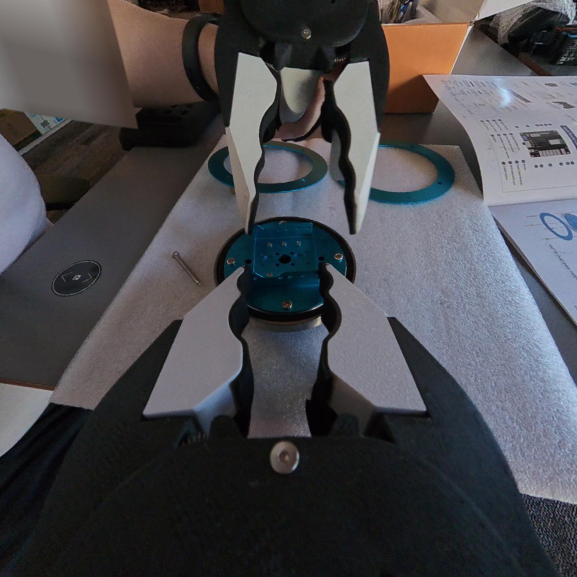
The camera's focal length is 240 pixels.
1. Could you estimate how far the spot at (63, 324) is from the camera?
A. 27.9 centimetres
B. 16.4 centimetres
B
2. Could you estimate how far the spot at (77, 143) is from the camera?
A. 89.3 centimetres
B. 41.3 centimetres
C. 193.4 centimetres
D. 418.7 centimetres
C
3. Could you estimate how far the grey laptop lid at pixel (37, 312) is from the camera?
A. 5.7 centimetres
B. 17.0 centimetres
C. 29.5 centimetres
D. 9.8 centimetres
B
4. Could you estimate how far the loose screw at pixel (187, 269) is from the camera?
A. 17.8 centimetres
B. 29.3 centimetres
A
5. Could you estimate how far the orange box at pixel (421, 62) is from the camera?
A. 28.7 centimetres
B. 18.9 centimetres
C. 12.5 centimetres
A
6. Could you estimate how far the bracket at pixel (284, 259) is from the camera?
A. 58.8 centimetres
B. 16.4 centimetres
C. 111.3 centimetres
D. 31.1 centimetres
B
